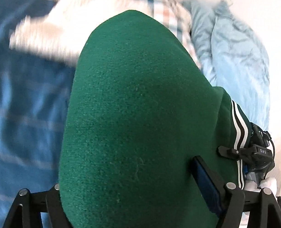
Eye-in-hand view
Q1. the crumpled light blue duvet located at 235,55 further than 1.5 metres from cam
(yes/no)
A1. no

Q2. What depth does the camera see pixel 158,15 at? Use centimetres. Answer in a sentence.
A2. The estimated depth of pixel 158,15 from the camera is 49.4 centimetres.

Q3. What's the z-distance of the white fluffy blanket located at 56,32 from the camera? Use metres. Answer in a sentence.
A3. The depth of the white fluffy blanket located at 56,32 is 0.178 metres.

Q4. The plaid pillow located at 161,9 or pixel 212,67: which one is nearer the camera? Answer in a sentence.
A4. For the plaid pillow located at 161,9 versus pixel 212,67, closer to the camera is the plaid pillow located at 161,9.

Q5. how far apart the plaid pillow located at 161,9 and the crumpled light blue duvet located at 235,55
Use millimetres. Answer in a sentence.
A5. The 3D distance between the plaid pillow located at 161,9 and the crumpled light blue duvet located at 235,55 comes to 533 millimetres.

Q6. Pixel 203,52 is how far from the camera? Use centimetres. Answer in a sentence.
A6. The depth of pixel 203,52 is 63.8 centimetres.

